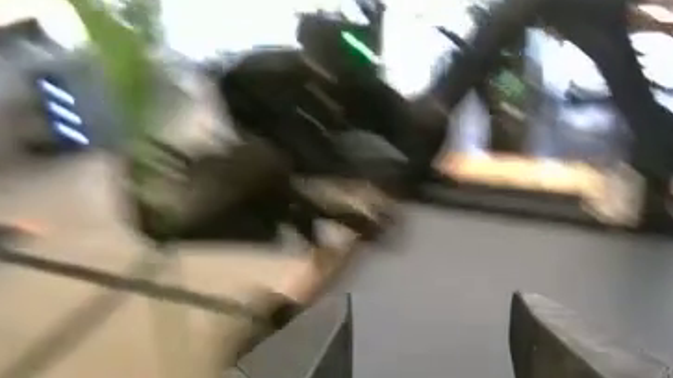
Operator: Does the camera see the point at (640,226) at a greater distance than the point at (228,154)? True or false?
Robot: true
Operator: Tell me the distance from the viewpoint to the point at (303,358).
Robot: about 3.0 inches
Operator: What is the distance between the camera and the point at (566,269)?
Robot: about 28.2 inches
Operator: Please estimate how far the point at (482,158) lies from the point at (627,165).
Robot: about 11.0 inches
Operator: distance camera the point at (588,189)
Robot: about 33.4 inches
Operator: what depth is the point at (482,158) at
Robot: about 39.0 inches
